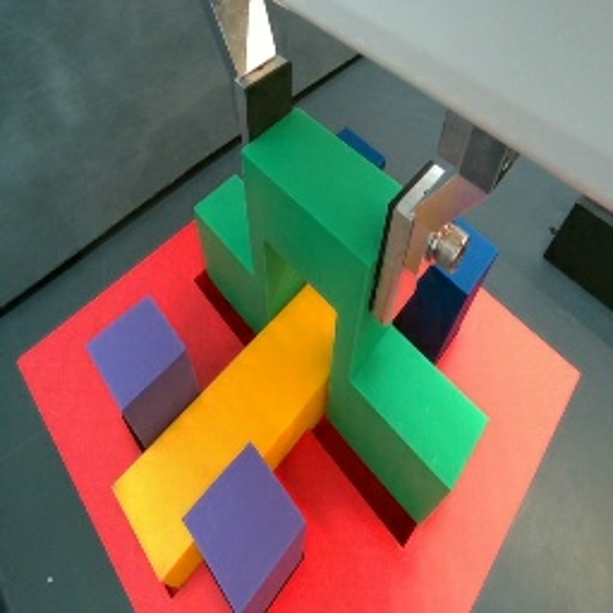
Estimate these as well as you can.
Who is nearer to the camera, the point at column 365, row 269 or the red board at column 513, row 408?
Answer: the point at column 365, row 269
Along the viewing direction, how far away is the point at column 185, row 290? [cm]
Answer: 23.4 cm
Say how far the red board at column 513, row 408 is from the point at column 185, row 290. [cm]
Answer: 19.8 cm
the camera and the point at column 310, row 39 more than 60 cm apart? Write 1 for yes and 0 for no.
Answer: 0
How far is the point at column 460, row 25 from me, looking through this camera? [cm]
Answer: 5.9 cm
